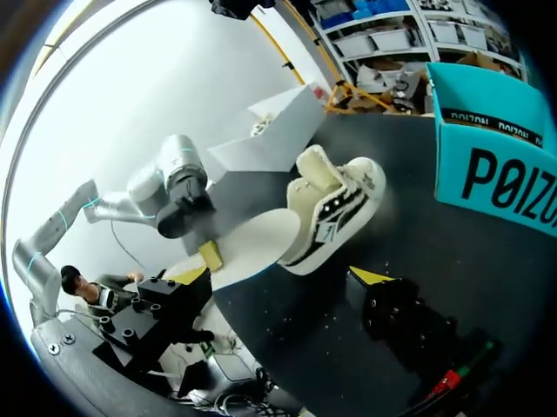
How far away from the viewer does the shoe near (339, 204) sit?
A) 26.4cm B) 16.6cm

A)

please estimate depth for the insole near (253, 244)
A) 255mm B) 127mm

A)

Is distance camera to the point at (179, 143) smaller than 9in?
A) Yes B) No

B)

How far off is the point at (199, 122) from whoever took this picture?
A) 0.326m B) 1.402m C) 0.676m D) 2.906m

B)

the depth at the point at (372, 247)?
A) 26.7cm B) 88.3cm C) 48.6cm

A)

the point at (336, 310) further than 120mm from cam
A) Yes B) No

A)

